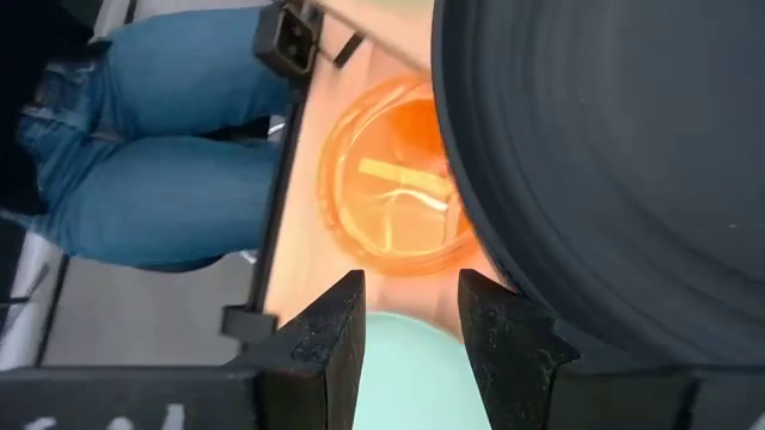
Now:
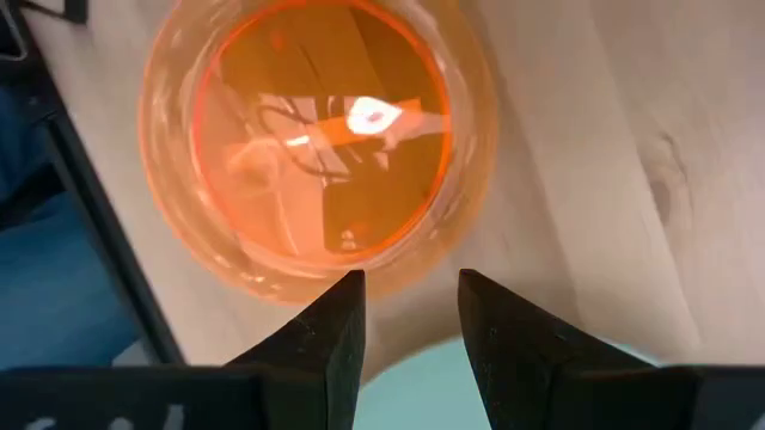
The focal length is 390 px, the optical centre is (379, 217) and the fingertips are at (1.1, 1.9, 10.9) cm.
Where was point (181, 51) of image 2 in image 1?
[368, 106]
